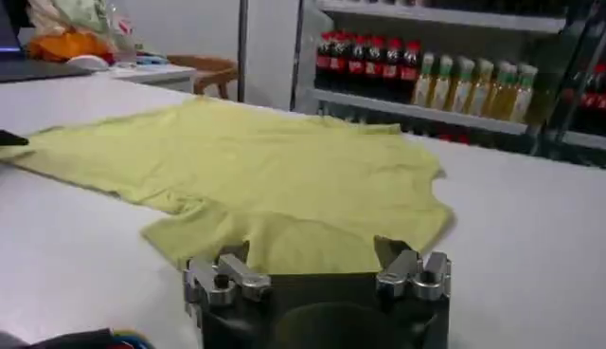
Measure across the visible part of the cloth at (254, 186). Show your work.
Actual size ≈ 46.0 cm
Endpoints: (26, 168), (438, 201)
Apparent size = √((438 - 26)² + (201 - 168)²) = 413 px
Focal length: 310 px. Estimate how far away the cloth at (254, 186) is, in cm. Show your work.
Depth = focal length · actual size / apparent size = 310 · 46.0 / 413 = 34.5 cm
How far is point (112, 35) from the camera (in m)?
0.97
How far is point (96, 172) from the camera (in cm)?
34.6
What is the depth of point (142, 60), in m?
1.17
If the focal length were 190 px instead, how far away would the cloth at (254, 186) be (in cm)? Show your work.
Depth = focal length · actual size / apparent size = 190 · 46.0 / 413 = 21.2 cm
